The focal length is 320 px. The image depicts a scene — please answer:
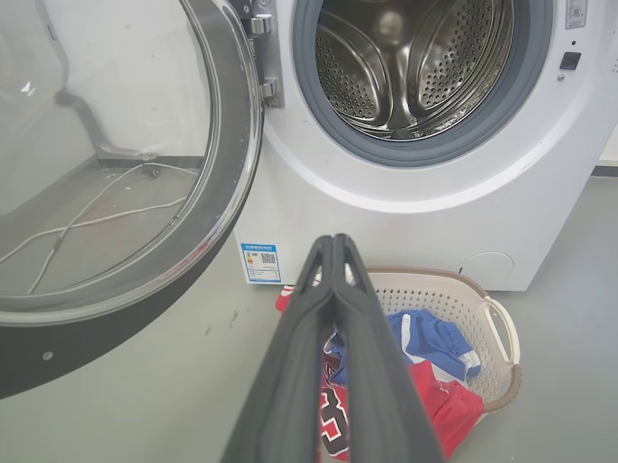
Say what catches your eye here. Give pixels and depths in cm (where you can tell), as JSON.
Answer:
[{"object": "white cable", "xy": [87, 224]}, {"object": "white washing machine", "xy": [427, 213], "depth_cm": 53.4}, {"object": "white laundry basket", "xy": [497, 322]}, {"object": "washing machine door", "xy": [87, 193]}]

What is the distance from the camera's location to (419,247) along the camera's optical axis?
0.585m

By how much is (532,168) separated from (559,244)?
471mm

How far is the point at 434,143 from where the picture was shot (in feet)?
1.584

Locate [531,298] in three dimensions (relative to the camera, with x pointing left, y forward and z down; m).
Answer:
(-0.496, 0.653, 0.153)

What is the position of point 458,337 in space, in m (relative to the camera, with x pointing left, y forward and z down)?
(-0.252, 0.512, 0.181)

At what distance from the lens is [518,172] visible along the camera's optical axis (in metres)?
0.466

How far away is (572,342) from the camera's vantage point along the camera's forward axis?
1.849 feet

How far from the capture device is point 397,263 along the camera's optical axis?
2.024 ft

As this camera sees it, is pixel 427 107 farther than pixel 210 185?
Yes

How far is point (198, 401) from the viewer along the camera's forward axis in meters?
0.558

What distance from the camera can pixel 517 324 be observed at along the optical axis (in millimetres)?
609

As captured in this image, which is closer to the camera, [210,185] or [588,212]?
[210,185]

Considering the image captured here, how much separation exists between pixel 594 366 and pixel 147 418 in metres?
0.795

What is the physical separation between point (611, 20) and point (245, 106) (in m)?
0.458

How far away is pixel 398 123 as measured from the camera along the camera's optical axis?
0.833 meters

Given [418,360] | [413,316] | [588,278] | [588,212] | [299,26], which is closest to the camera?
[299,26]

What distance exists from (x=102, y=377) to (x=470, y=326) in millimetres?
664
